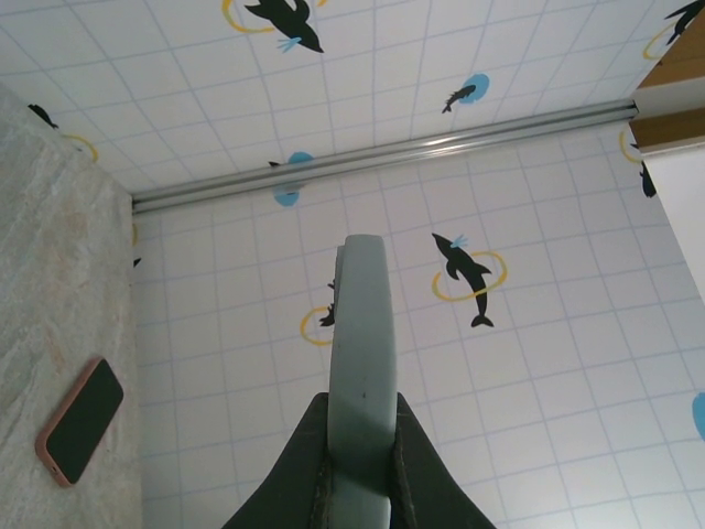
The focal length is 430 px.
farthest of the phone case and the pink-cased handset:
The pink-cased handset
approx. length of the pink-cased handset:
14.5 cm
spatial distance the pink-cased handset at pixel column 78, row 421 to the phone case at pixel column 366, row 331:
54.2 cm
